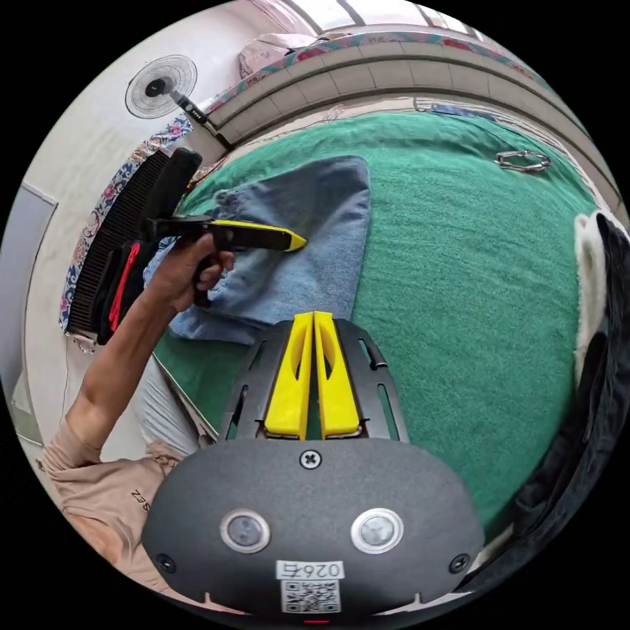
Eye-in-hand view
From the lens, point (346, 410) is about 6.4 centimeters away.
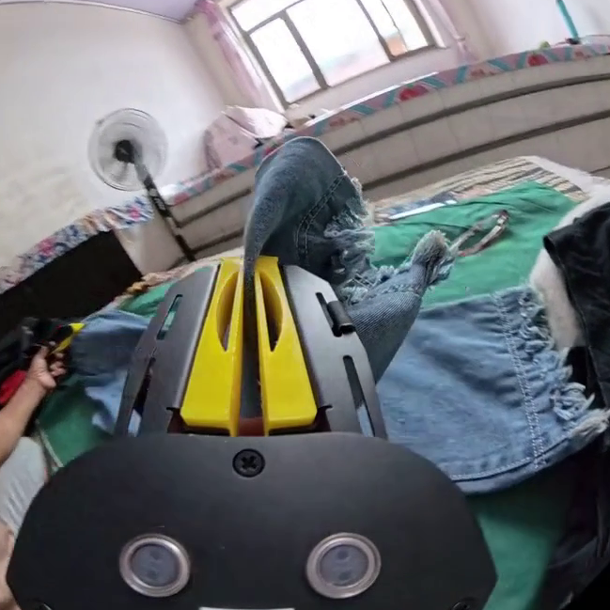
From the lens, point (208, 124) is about 234.4 centimeters away.
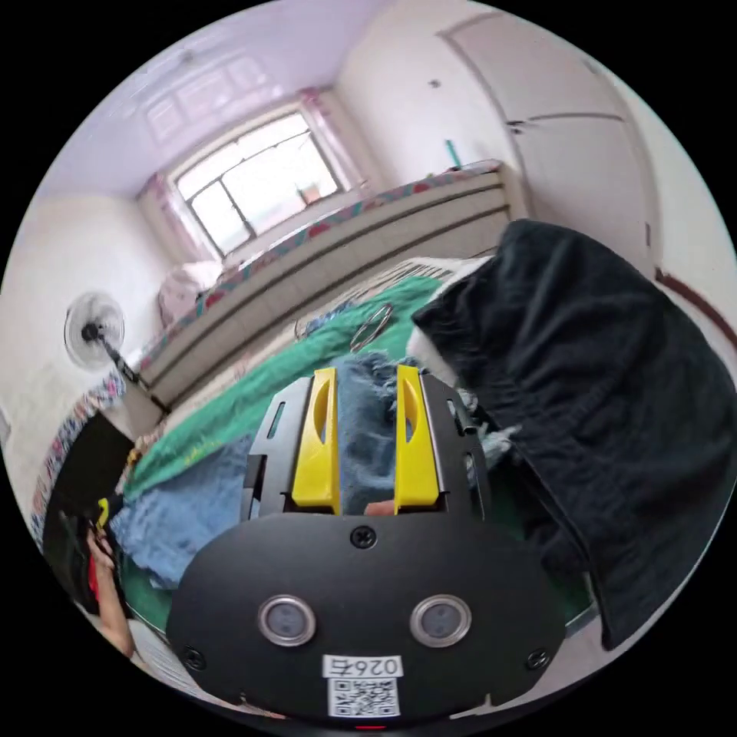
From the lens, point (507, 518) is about 15.3 centimeters away.
